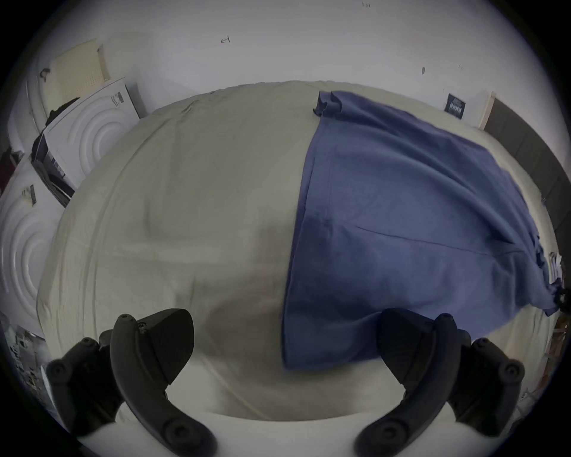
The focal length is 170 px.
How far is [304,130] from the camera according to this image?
6.37 inches

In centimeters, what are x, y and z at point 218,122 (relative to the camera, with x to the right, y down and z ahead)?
(-9.8, -15.6, 20.2)

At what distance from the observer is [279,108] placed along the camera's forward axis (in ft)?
0.67

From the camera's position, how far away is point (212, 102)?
0.28m

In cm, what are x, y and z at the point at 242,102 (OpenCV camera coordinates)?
(-7.7, -22.7, 24.2)

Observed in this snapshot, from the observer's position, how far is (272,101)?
0.23m

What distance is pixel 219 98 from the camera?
29.4 cm

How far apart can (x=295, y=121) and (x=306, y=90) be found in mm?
171

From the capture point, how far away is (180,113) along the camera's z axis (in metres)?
0.28

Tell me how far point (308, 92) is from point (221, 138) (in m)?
0.21

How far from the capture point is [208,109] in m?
0.25

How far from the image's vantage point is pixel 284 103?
0.22 m

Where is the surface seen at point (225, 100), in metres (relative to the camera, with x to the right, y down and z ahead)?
(-0.126, -0.268, 0.272)

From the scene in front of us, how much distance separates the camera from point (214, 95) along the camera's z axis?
1.079 ft
